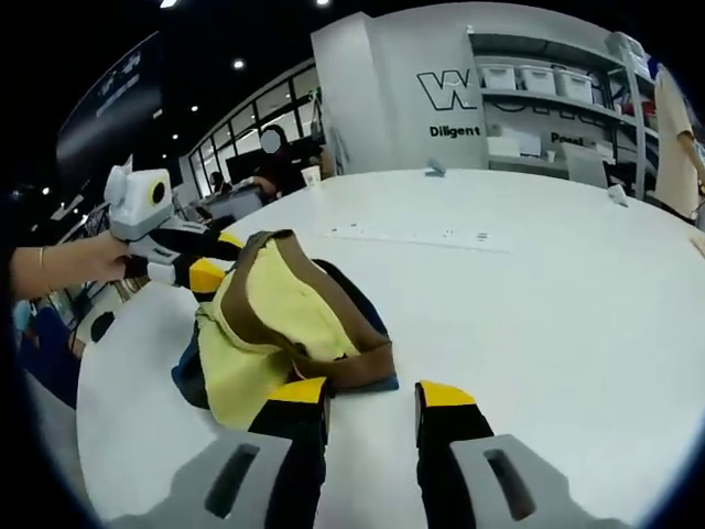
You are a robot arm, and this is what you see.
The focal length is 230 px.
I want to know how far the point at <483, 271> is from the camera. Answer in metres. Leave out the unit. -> 0.219
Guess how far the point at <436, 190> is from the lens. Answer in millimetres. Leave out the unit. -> 503
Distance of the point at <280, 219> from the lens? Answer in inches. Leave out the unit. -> 21.3
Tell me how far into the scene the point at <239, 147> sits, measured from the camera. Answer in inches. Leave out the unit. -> 146.1
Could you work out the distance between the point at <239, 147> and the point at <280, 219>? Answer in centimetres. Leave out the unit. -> 465.4
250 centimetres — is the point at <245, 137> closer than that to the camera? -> No
